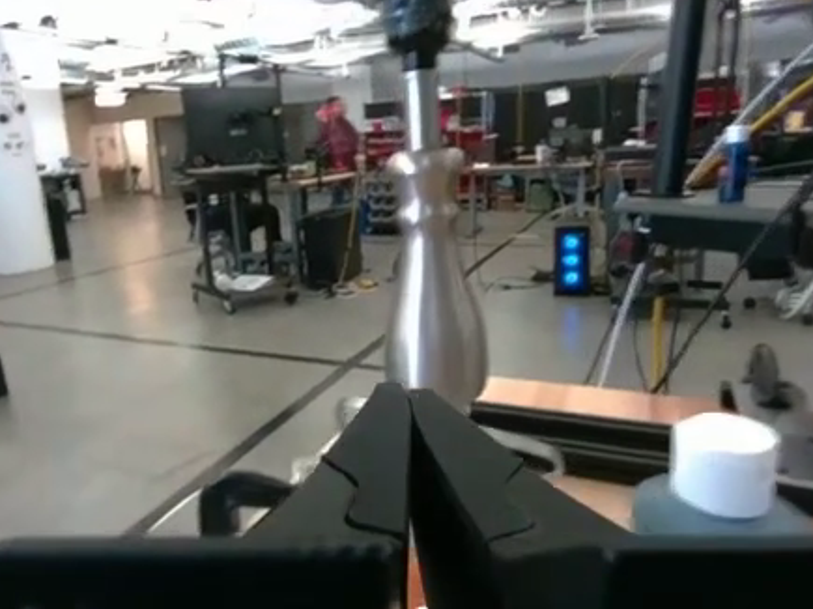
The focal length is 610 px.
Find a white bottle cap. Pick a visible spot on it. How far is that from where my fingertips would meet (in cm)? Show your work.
Where the fingertips would meet: at (405, 412), depth ≈ 11.0 cm
White bottle cap: at (724, 443), depth ≈ 17.8 cm
Forward = object depth - fingertip depth = 17.8 - 11.0 = 6.8 cm
Right of the fingertips ≈ 10.1 cm
Down from the fingertips ≈ 2.2 cm
Straight-line distance = sqrt(forward^2 + right^2 + down^2) = sqrt(6.8^2 + 10.1^2 + 2.2^2) = 12.4 cm
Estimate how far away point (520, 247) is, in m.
5.18
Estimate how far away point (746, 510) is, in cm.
17.4
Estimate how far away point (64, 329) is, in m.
3.84
